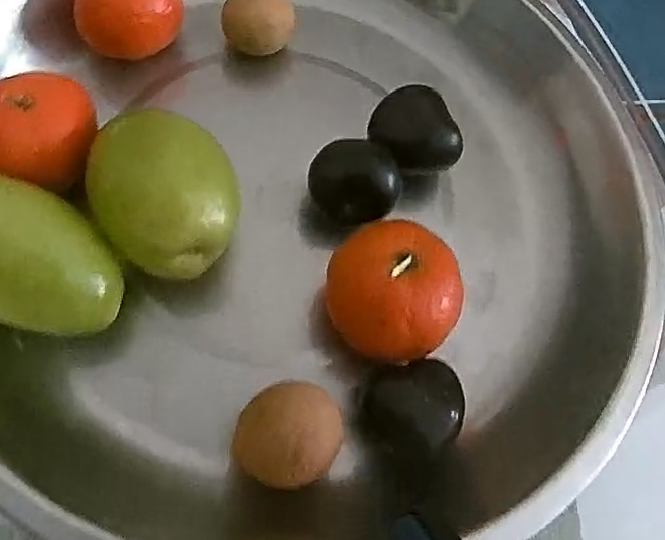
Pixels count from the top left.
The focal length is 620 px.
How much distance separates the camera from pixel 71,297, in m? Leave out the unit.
0.136
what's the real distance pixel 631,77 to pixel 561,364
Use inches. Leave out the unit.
6.0
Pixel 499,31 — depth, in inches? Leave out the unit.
8.1
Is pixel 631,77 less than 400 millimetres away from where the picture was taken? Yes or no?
yes
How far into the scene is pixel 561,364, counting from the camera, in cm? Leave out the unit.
16.7
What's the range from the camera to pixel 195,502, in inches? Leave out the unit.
5.4
